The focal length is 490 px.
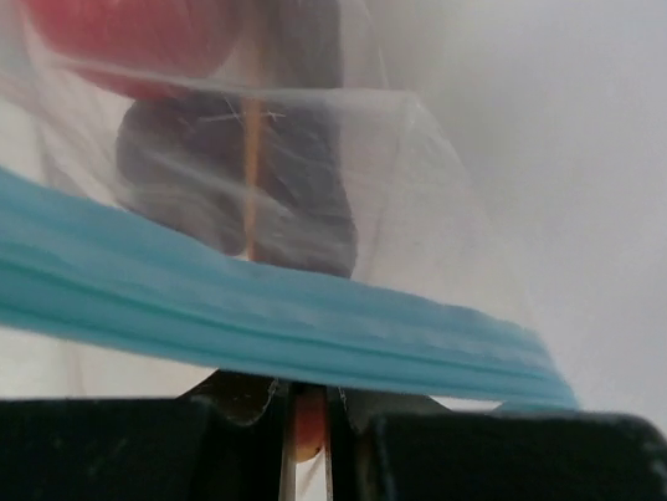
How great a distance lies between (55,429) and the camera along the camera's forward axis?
1.29 inches

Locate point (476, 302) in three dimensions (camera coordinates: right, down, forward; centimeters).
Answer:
(8.4, 3.1, 28.7)

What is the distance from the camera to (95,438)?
0.032 metres

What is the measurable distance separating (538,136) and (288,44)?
148mm

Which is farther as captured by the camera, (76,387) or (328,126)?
(76,387)

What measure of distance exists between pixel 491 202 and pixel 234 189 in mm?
146

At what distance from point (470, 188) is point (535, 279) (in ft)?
0.216

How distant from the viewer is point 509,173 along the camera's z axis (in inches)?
10.89

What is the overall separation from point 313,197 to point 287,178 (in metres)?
0.018

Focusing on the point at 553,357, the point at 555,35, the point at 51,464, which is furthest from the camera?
the point at 553,357

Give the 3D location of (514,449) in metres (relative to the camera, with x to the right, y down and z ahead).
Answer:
(0.012, 0.013, 0.033)

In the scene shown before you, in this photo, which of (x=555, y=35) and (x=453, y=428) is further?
(x=555, y=35)

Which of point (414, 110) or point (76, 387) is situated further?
point (76, 387)

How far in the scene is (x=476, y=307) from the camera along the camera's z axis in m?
0.288

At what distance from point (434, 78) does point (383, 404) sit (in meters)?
0.235

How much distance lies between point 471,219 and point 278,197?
11.1 centimetres

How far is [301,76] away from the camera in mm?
263

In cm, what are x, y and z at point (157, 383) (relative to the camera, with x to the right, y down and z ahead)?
(-11.1, 8.4, 30.5)

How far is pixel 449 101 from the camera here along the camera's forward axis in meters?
0.272

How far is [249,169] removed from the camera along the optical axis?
0.878 ft

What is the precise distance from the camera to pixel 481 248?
0.283 meters

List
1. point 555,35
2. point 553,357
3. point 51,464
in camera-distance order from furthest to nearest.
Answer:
1. point 553,357
2. point 555,35
3. point 51,464

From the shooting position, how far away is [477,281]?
0.286 meters
